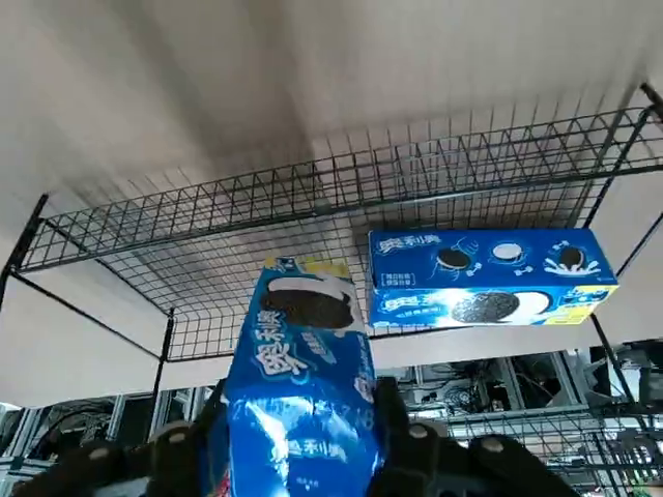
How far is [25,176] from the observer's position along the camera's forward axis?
0.267 meters

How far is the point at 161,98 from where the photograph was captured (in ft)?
0.734

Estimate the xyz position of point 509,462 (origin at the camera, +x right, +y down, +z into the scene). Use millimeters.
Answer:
(41, 49, 92)

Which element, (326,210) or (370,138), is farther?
(370,138)

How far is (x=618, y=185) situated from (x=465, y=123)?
140 millimetres

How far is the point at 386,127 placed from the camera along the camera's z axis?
0.244 meters

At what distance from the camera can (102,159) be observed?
0.257 meters

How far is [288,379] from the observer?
12.7cm

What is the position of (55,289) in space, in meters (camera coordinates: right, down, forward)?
(-0.267, 0.038, 0.383)

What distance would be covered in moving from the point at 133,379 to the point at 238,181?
46.5 cm

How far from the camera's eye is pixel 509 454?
9.5 centimetres

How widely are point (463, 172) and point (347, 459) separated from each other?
0.209 metres

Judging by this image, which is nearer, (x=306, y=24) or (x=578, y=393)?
(x=306, y=24)

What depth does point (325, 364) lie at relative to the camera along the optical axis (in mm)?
137

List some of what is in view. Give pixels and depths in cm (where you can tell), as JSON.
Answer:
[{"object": "dark wire-mesh rack", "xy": [311, 198]}, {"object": "glossy blue cookie box", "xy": [493, 274], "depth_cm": 28.3}]

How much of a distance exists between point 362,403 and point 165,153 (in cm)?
20.5

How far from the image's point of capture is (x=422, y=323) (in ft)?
1.042

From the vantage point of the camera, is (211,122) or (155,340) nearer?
(211,122)
